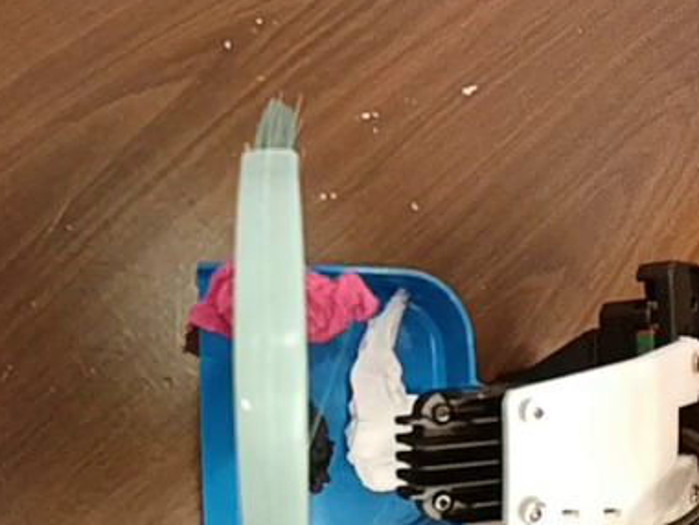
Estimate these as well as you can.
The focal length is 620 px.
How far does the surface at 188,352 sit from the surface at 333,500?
86 mm
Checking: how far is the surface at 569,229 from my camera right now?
308 mm
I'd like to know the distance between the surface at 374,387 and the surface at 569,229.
138 mm
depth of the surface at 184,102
274 mm
